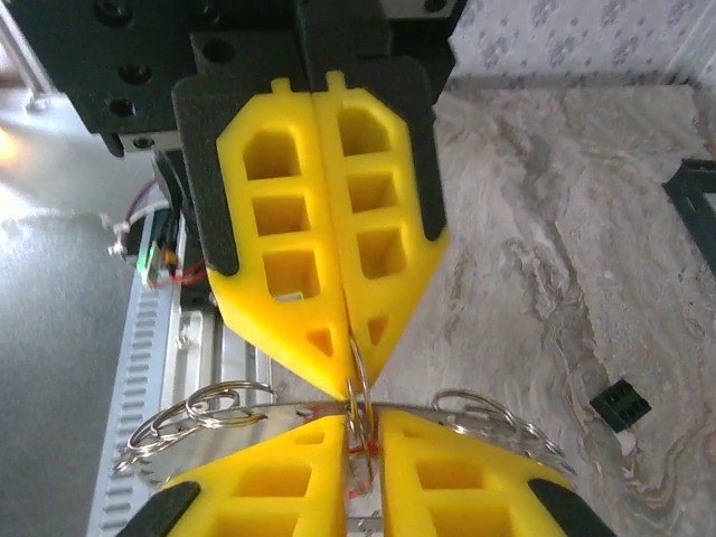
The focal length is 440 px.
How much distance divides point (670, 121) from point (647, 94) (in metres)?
0.072

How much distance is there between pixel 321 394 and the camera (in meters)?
0.373

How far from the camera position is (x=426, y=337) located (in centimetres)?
41.3

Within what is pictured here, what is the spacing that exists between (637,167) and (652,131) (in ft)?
0.333

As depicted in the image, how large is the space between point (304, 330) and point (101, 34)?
0.071 meters

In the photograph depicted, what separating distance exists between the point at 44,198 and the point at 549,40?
0.746m

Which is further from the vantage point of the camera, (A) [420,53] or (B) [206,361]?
(B) [206,361]

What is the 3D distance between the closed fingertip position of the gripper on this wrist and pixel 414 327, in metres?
0.330

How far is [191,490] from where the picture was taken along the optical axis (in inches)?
2.45

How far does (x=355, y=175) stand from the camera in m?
0.089

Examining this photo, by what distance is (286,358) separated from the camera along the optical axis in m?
0.091

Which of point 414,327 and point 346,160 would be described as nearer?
point 346,160

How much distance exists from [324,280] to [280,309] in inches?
0.41

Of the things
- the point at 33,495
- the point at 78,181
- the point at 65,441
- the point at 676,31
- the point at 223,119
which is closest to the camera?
the point at 223,119

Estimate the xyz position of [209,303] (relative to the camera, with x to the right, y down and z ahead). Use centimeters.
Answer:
(-14.2, 3.3, 41.4)

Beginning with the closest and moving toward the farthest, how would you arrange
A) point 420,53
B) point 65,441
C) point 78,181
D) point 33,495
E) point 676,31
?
point 420,53 → point 33,495 → point 65,441 → point 78,181 → point 676,31

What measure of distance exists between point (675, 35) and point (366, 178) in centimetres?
89.0

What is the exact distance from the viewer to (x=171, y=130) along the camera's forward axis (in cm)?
11.8

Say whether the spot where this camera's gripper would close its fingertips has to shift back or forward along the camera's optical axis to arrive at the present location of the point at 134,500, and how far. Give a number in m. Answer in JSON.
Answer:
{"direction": "forward", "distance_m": 0.226}

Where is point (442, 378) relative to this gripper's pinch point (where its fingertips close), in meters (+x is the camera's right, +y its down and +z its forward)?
(0.073, 0.062, 0.296)

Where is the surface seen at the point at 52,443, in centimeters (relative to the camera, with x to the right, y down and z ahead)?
(-24.0, 13.7, 33.8)

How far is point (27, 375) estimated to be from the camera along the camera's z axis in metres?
0.369

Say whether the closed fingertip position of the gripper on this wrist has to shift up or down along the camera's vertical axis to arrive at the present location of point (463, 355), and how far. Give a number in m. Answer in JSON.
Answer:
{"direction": "down", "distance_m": 0.044}

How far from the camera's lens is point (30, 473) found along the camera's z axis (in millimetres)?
325

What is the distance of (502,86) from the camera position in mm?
745

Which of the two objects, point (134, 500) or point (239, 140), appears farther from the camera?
point (134, 500)

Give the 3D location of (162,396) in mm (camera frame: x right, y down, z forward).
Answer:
(-165, 107, 365)
